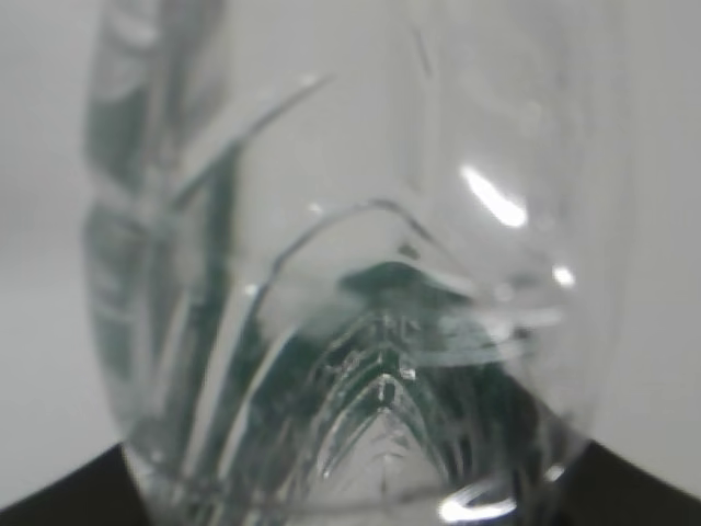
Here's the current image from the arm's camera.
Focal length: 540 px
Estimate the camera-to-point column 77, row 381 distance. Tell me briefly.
Around 13.5 in.
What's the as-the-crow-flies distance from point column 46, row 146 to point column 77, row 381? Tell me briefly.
About 5.8 in, straight-line.
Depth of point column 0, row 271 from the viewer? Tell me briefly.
I'd say 12.5 in.
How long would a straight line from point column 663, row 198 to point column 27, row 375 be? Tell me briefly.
Straight line: 16.0 in.
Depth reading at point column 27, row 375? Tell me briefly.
12.9 in or so.
